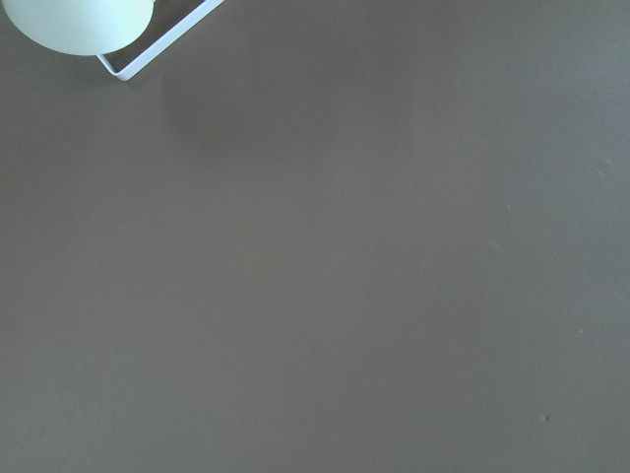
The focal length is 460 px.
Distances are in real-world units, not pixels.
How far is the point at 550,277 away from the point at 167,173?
0.948 ft

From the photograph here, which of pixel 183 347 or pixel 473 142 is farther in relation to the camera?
pixel 183 347

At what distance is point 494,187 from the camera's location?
32.6 cm

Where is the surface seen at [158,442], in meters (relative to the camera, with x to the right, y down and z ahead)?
(-0.121, 0.158, 0.355)

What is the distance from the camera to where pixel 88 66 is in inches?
12.85

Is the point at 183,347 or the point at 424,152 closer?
the point at 424,152

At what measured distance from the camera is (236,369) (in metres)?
0.349

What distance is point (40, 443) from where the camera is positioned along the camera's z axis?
0.356 m

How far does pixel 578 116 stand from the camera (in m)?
0.319

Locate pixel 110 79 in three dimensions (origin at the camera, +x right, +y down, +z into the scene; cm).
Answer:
(-14.7, -11.4, 32.8)

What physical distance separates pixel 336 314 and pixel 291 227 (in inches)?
2.88

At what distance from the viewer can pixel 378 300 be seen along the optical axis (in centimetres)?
33.7

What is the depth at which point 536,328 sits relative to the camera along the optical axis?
33.4cm

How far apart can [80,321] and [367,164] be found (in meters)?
0.247

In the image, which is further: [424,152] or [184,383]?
[184,383]

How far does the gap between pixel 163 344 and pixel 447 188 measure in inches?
9.48

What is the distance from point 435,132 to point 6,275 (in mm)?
337

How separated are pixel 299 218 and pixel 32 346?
0.228 metres

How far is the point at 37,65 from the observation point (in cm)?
32.8

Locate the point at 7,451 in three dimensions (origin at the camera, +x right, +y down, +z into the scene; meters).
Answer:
(-0.242, 0.167, 0.357)

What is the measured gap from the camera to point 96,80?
32.8 centimetres
